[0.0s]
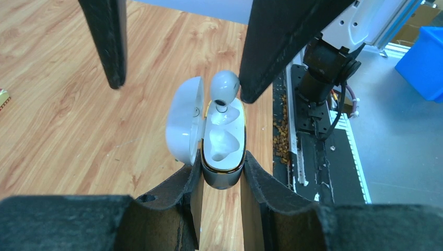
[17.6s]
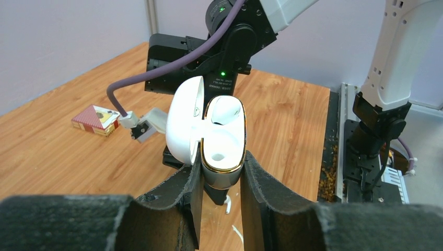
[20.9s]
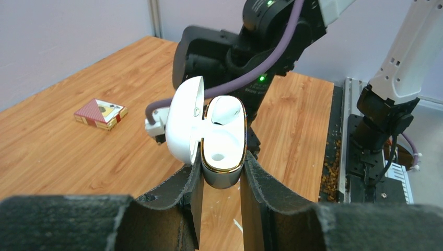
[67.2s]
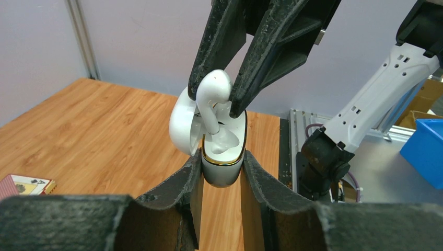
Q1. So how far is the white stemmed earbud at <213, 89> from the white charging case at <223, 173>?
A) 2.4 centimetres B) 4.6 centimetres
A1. B

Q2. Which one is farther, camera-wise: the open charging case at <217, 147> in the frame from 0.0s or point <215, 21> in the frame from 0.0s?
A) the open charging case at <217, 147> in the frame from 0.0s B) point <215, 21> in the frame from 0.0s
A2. B

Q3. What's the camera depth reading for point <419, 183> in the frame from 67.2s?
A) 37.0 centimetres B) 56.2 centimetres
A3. B

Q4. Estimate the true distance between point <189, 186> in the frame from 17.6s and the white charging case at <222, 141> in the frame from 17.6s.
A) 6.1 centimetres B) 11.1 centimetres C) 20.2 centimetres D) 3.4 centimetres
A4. D

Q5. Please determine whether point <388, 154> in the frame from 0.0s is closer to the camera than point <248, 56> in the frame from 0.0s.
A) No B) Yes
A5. A

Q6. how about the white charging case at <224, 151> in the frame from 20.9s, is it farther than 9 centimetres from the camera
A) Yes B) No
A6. A

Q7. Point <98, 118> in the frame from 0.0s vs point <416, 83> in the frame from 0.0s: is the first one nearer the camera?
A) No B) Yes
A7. B

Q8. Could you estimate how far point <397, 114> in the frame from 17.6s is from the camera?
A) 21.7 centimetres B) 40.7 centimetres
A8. B

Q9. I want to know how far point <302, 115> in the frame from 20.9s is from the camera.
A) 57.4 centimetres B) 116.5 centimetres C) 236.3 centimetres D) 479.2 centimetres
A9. A

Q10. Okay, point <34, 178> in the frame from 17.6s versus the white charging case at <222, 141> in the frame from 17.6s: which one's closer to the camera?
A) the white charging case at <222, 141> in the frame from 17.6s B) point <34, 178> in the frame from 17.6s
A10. A

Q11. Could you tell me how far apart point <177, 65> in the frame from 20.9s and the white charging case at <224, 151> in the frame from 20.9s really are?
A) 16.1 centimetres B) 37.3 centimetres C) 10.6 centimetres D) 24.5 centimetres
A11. A

